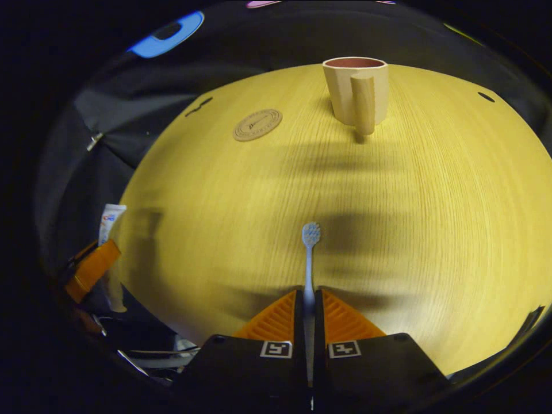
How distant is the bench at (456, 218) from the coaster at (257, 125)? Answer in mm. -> 317 millimeters
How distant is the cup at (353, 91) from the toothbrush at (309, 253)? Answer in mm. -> 170 millimeters
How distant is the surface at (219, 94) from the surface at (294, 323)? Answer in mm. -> 683 millimeters
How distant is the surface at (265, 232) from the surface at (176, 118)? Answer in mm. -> 687 millimeters
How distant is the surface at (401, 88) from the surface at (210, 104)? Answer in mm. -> 516 millimeters
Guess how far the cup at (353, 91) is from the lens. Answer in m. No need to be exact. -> 0.12 meters
